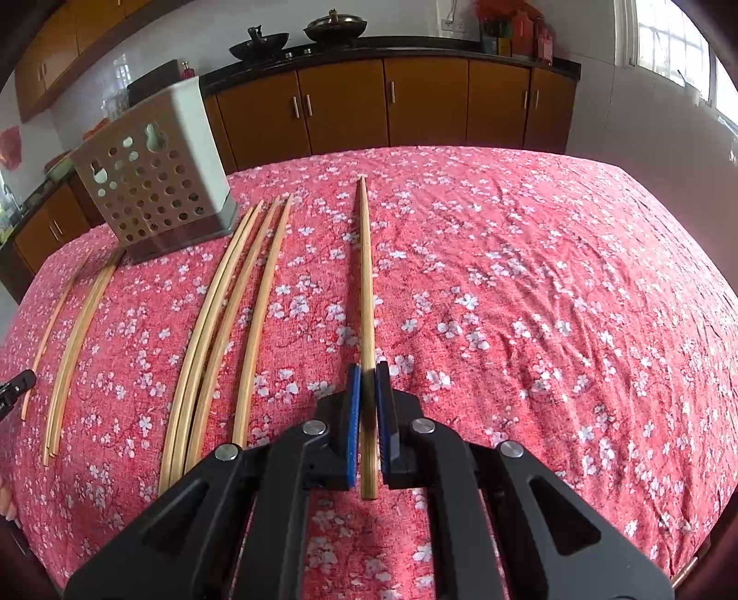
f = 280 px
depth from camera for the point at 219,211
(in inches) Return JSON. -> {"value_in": 8.5}
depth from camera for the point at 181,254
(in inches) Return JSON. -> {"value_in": 8.8}
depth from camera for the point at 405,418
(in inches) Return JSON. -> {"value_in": 3.2}
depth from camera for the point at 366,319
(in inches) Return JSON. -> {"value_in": 5.9}
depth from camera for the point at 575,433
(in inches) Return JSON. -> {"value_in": 3.9}
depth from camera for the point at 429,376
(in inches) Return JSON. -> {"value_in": 5.2}
